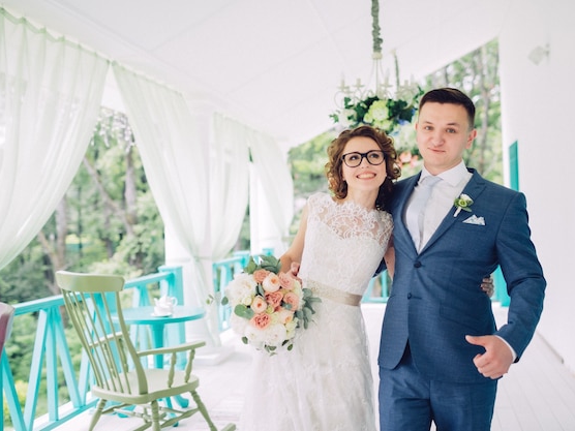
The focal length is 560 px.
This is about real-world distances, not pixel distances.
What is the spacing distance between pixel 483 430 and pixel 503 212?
0.67 meters

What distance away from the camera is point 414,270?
1.78 meters

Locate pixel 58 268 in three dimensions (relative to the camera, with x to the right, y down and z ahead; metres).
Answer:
(-5.49, 1.26, 13.44)

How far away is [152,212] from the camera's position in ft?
47.5

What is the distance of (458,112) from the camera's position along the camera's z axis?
178cm

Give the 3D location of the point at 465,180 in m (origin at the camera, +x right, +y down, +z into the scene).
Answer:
(0.59, -0.12, 1.87)

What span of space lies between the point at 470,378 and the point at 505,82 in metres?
8.15

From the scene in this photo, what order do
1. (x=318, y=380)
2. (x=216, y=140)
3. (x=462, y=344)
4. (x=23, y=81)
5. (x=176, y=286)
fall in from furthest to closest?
(x=216, y=140) → (x=176, y=286) → (x=23, y=81) → (x=318, y=380) → (x=462, y=344)

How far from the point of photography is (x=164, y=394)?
283 centimetres

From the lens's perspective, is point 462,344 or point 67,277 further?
point 67,277

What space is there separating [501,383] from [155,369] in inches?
109

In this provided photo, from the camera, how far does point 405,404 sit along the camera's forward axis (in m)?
1.77

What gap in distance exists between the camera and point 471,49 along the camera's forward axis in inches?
379

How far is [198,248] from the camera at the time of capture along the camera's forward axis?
5.27 metres

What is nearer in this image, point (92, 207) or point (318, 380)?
point (318, 380)

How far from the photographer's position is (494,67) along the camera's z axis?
47.9 ft

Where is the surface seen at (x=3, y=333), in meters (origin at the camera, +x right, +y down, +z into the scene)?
(-0.82, 0.34, 1.61)

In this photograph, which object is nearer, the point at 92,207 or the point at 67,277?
the point at 67,277

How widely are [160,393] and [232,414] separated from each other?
1.17 metres

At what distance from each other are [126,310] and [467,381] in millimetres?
2776

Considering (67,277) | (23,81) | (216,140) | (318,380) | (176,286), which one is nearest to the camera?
(318,380)

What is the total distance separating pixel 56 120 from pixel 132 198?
11270 mm

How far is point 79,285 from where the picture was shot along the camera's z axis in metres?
2.64
